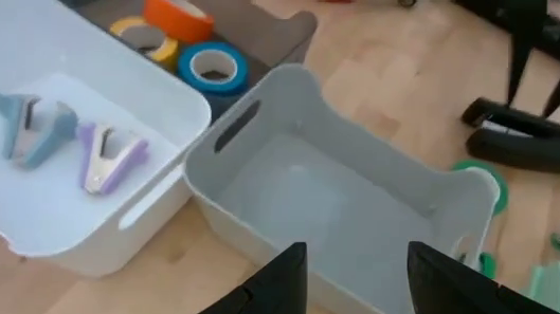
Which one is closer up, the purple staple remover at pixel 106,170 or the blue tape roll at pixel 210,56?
purple staple remover

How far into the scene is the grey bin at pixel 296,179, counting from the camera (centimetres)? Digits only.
31.5

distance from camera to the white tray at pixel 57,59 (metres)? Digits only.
0.295

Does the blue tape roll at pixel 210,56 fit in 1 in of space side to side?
nope

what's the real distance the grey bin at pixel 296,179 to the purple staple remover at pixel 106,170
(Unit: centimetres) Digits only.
15.2

